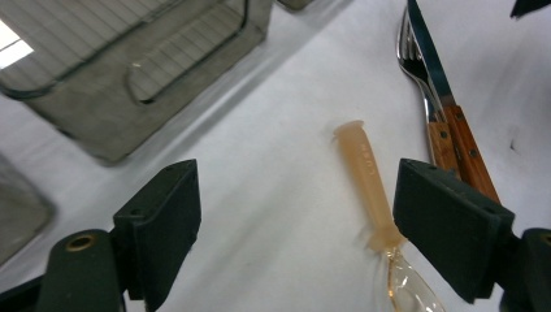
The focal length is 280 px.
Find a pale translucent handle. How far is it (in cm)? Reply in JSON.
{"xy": [387, 237], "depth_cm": 16.8}
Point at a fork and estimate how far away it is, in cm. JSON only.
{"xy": [410, 59], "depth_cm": 22.6}
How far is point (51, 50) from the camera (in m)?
0.186
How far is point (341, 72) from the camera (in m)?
0.218
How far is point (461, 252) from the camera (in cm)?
7.2
